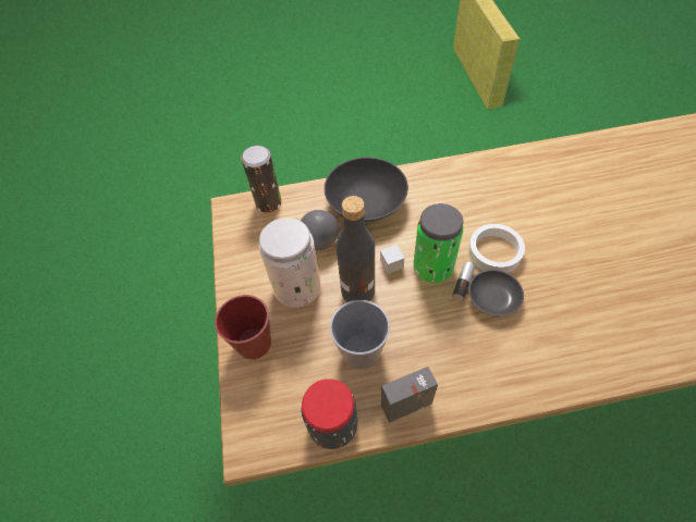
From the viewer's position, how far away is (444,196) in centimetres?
96.6

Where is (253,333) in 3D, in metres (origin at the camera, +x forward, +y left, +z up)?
(0.811, 0.159, -0.121)

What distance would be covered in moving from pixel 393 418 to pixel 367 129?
63.79 inches

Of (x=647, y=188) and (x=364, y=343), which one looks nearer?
(x=364, y=343)

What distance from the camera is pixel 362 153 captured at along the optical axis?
2.035 m

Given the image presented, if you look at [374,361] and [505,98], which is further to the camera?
[505,98]

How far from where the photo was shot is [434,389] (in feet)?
2.218

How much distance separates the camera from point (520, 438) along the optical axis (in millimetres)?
1364

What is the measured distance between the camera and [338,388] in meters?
0.655

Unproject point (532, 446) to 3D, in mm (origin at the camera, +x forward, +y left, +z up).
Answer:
(1352, -512, -517)

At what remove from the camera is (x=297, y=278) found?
2.500 feet

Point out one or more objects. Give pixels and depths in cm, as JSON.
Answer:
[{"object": "jar", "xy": [438, 243], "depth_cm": 75.5}, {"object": "battery", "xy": [463, 281], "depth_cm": 82.9}]

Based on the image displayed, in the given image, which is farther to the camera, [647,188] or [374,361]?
[647,188]

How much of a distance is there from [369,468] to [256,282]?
2.442 ft

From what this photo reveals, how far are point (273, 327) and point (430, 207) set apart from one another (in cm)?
32.8

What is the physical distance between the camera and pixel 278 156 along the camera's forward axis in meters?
2.051

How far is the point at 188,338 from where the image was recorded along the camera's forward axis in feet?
5.214

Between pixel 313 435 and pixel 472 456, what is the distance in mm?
840
